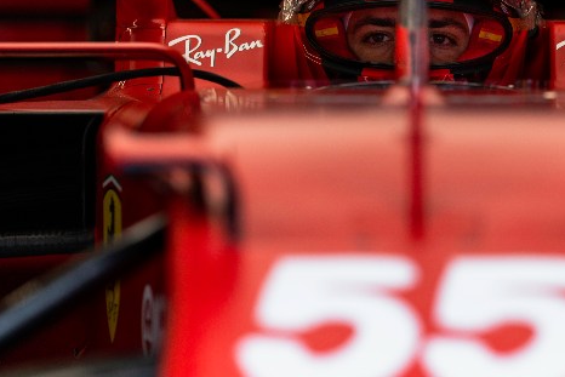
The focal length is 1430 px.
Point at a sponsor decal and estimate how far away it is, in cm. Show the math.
Pixel: (109, 239)
Edge pixels: (110, 175), (113, 341)
Apparent size = √((113 - 110)² + (341 - 175)²) = 166 px
True size ≈ 14.1 cm
Distance = focal length × true size / apparent size = 1430 × 14.1 / 166 = 121.5 cm
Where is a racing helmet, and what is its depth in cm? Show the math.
Pixel: (455, 11)
Edge pixels: (283, 6), (537, 16)
Apparent size = √((537 - 283)² + (16 - 6)²) = 254 px
True size ≈ 27.3 cm
Distance = focal length × true size / apparent size = 1430 × 27.3 / 254 = 153.7 cm
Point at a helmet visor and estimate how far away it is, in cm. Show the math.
Pixel: (381, 34)
Edge pixels: (306, 32), (509, 36)
Apparent size = √((509 - 306)² + (36 - 32)²) = 203 px
True size ≈ 22.2 cm
Distance = focal length × true size / apparent size = 1430 × 22.2 / 203 = 156.4 cm
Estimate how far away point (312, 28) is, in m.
1.54
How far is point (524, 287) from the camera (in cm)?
86.2
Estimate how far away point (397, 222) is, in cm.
87.6
